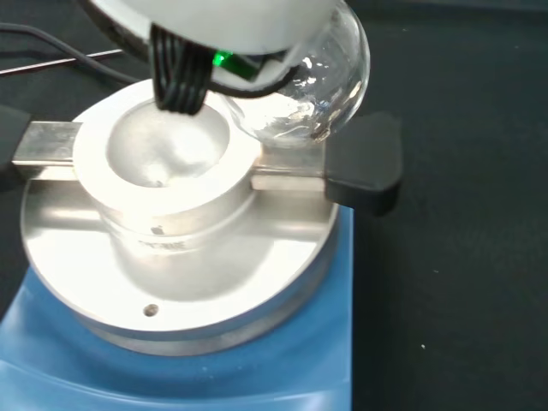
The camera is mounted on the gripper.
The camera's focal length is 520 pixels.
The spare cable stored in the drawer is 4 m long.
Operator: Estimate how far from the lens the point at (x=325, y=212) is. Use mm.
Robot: 230 mm
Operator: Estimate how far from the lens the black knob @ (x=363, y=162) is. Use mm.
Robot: 210 mm
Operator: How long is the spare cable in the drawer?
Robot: The spare cable is 4 m long.
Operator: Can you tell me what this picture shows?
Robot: A round metal block with black-ended side handles sits on a blue base, with a clear rounded glass vessel beside it and part of a white device with black cable above.
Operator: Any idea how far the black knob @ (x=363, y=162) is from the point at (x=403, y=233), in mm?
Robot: 127 mm
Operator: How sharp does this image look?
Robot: Slightly blurry, with bright glare
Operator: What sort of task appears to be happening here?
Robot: Possibly handling laboratory glassware
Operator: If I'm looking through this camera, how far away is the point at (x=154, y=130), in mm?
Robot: 236 mm
